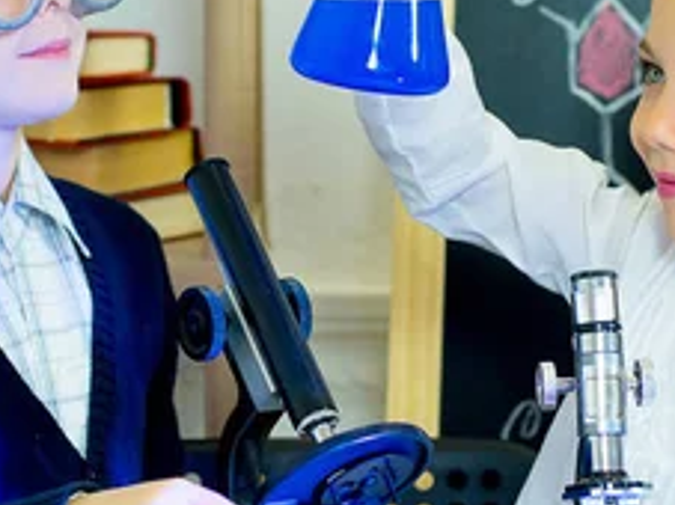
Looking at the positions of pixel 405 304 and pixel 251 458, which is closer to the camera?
pixel 251 458

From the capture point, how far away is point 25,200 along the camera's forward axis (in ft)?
5.17

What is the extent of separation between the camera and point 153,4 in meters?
2.12

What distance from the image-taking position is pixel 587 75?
1927 mm

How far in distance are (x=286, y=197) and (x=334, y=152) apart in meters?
0.07

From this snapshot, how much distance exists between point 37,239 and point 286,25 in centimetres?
60

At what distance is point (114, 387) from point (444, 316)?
444mm

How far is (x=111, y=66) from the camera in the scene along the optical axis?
6.37ft

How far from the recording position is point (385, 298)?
2.12 metres

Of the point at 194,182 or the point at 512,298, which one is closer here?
the point at 194,182

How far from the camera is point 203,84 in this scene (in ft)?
6.87

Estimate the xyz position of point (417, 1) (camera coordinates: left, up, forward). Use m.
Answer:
(-0.06, 0.18, 1.47)

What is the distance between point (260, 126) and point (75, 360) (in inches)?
17.6

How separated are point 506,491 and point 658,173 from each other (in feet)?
1.04

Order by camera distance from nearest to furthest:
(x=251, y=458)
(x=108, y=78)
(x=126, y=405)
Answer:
(x=251, y=458) < (x=126, y=405) < (x=108, y=78)

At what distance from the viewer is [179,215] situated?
1.95 m

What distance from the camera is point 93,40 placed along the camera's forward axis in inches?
75.6

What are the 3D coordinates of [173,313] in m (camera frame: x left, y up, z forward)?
(0.13, -0.05, 1.71)

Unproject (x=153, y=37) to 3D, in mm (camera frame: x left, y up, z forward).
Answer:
(178, 208, 2028)

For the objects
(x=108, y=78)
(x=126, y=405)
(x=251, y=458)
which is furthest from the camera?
(x=108, y=78)

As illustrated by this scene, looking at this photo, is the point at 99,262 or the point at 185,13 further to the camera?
the point at 185,13

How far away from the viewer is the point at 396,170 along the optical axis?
5.71ft

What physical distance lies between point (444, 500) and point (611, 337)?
0.54m
